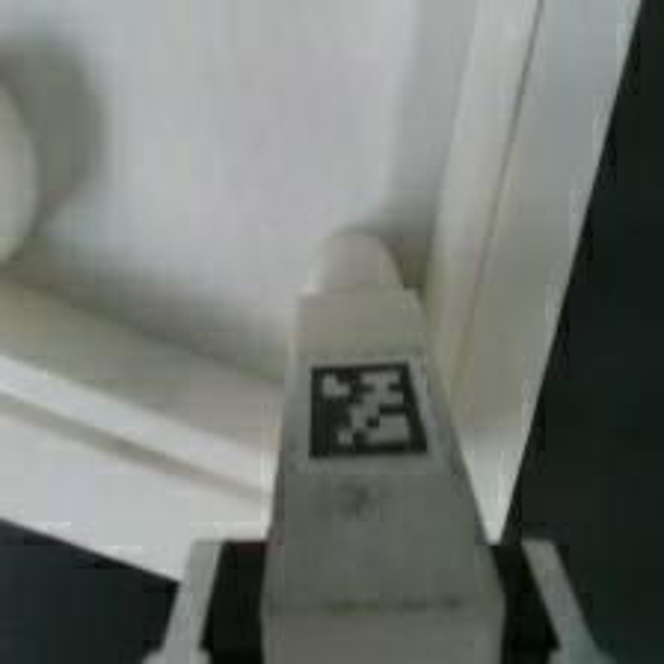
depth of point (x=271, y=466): 0.134 metres.
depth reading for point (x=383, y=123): 0.136 metres.
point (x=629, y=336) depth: 0.151 metres.
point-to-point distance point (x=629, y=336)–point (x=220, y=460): 0.130 metres.
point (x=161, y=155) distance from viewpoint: 0.139 metres.
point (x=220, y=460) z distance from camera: 0.134 metres.
